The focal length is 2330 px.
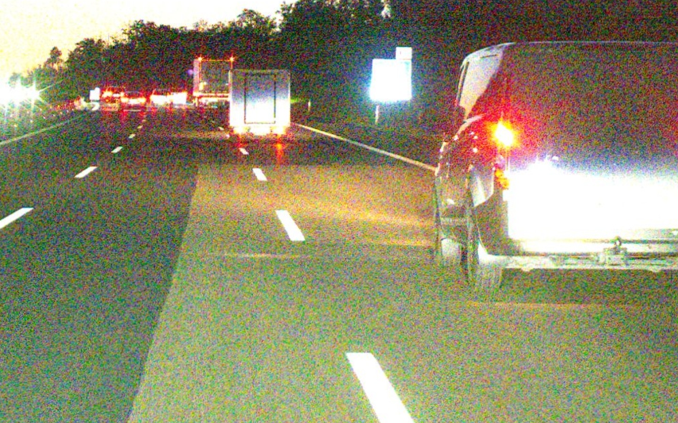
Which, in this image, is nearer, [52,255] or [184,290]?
[184,290]

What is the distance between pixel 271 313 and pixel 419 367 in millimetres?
3417

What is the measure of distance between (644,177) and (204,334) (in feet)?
10.9

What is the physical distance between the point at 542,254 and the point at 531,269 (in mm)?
393

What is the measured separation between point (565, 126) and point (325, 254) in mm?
7256

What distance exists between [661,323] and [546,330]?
113cm

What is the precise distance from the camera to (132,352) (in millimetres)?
14079

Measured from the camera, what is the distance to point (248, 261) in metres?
21.9

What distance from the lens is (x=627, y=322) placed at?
16443 millimetres

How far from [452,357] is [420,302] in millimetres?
3638

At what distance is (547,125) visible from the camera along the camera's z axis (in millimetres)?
16246

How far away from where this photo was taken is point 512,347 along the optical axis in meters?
14.7

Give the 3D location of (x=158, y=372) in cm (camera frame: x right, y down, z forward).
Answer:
(-103, 91, 1328)

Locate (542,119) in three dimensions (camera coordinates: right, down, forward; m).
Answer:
(1.42, -0.64, 16.30)

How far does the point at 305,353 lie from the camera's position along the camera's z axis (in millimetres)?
14214

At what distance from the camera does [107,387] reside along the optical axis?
12.4 metres

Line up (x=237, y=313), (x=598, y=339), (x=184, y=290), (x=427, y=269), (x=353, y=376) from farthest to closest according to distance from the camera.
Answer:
(x=427, y=269), (x=184, y=290), (x=237, y=313), (x=598, y=339), (x=353, y=376)

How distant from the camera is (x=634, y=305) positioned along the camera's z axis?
17.9 meters

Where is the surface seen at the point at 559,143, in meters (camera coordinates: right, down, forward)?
(1.53, -0.47, 16.26)

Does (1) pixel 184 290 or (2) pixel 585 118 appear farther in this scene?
(1) pixel 184 290

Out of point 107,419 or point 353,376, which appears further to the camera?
point 353,376

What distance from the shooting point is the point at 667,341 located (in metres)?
15.2

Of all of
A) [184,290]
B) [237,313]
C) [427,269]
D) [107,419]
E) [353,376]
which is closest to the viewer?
[107,419]
